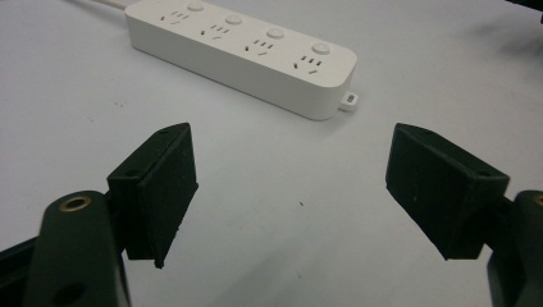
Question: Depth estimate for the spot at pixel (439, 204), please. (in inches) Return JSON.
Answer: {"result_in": 3.2}

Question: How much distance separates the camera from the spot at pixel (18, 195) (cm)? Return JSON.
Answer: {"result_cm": 15.2}

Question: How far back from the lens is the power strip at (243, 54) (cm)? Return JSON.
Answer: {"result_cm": 21.2}

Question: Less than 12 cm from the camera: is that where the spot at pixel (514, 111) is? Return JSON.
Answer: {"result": false}

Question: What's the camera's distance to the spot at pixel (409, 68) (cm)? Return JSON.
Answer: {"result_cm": 28.8}

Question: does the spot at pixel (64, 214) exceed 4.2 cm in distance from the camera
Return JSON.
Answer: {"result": true}

